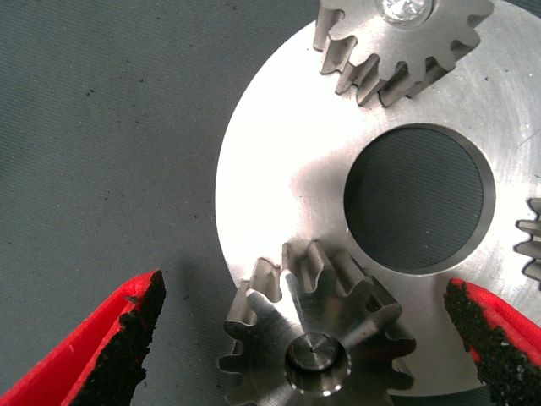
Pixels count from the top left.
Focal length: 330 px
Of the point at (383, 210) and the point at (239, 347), the point at (239, 347) is higher.
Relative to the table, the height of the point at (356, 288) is 3.9 cm.
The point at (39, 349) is 0.0 cm above the table.
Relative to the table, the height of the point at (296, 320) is 4.0 cm.
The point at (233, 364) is 4.0 cm above the table.
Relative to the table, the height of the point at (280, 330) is 4.0 cm.
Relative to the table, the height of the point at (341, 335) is 4.0 cm.
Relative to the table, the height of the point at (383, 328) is 3.9 cm.
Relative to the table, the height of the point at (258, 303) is 3.9 cm.
